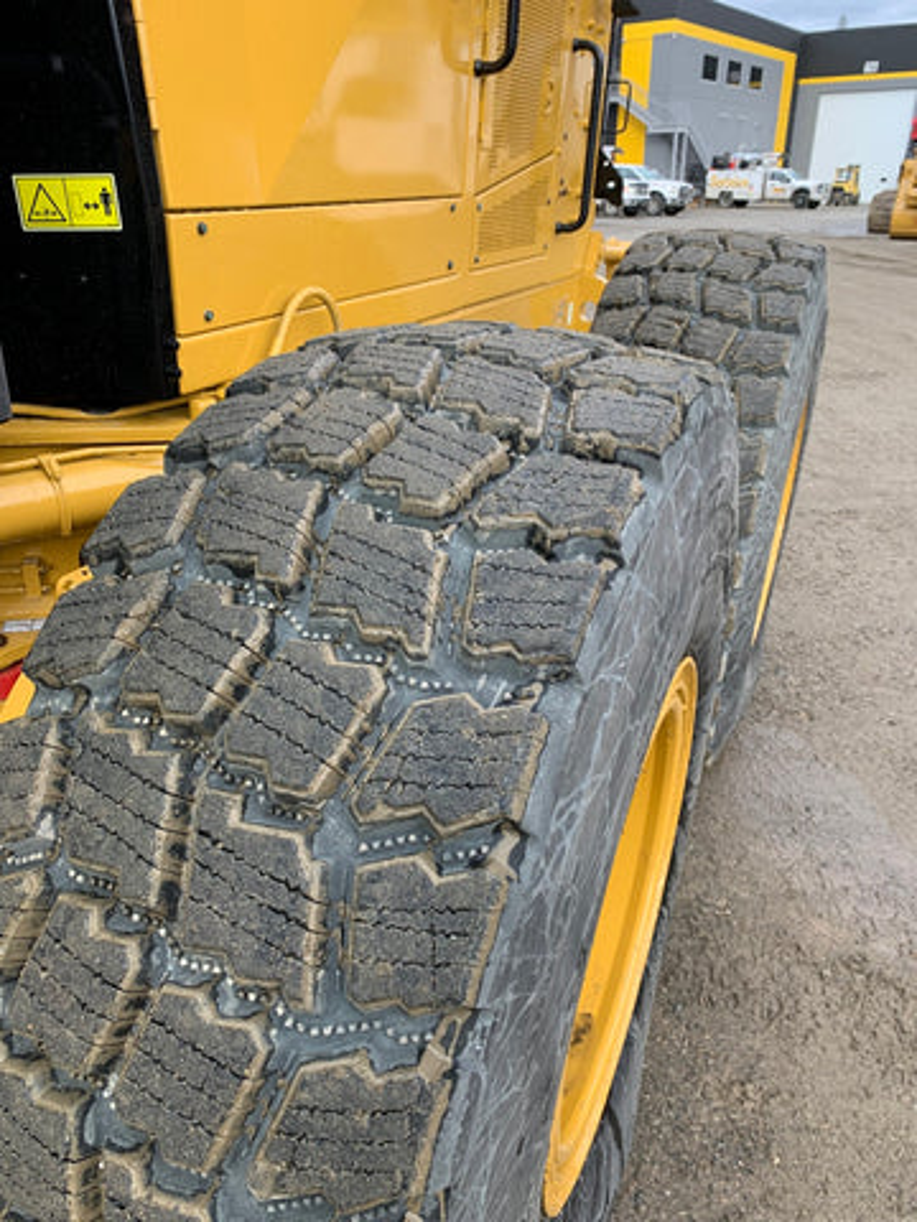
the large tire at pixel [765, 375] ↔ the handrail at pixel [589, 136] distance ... 3 feet
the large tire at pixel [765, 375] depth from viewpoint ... 11 feet
